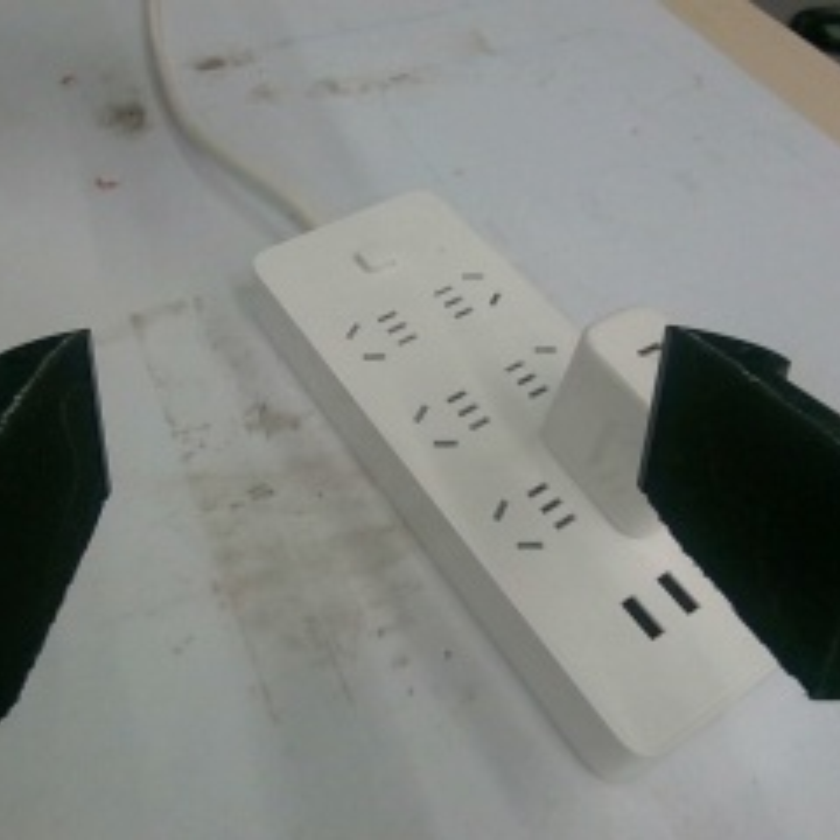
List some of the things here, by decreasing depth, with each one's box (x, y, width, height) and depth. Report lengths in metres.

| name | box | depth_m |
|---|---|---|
| white power strip | [256, 192, 518, 585] | 0.245 |
| white plug adapter | [539, 308, 126, 231] | 0.215 |

